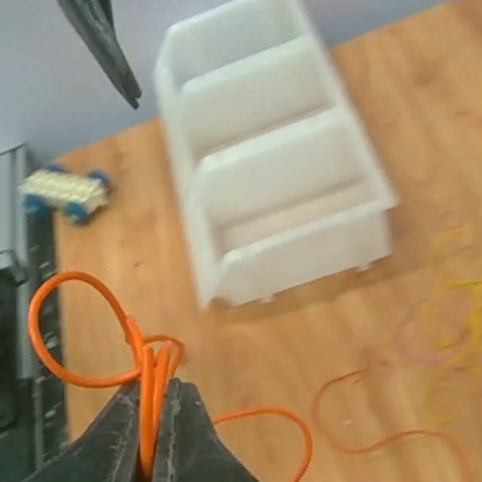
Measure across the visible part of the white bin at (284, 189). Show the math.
Real size ≈ 18.5 cm
Opposite edges: (175, 173), (354, 114)
Size in the image = √((354 - 175)² + (173 - 114)²) = 188 px
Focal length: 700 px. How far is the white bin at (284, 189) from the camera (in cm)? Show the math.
Depth = focal length · real size / size in the image = 700 · 18.5 / 188 = 68.9 cm
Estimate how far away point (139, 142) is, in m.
0.827
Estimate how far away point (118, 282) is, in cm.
71.4
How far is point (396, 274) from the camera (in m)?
0.605
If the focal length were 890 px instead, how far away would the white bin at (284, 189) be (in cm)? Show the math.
Depth = focal length · real size / size in the image = 890 · 18.5 / 188 = 87.6 cm
